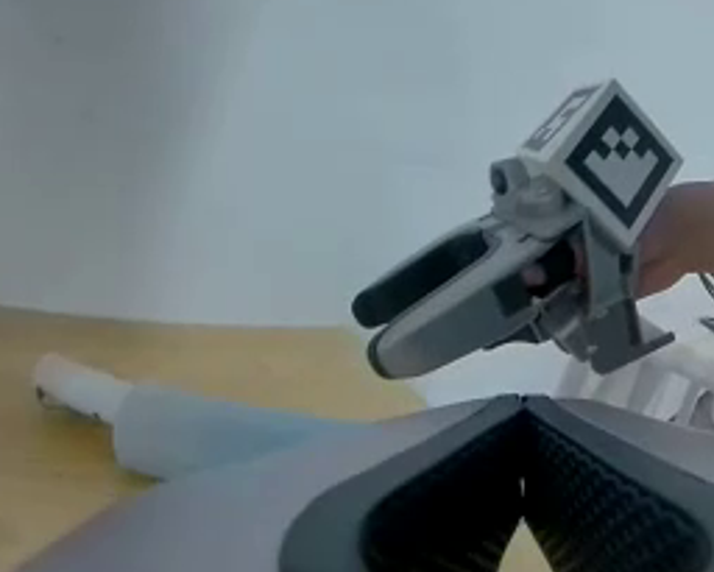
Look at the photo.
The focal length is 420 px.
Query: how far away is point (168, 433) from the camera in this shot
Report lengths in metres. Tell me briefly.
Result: The z-distance from the camera to point (168, 433) is 0.310 metres.
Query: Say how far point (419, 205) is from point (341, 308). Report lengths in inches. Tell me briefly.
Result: Point (419, 205) and point (341, 308) sit about 7.0 inches from each other.
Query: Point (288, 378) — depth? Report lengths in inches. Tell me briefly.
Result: Looking through the camera, point (288, 378) is about 20.0 inches away.
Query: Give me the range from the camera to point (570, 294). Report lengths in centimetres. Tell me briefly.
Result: Looking through the camera, point (570, 294) is about 20.3 centimetres away.
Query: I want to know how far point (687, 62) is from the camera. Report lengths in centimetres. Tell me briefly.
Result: Seen from the camera, point (687, 62) lies at a depth of 72.2 centimetres.
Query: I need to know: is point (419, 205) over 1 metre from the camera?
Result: nope
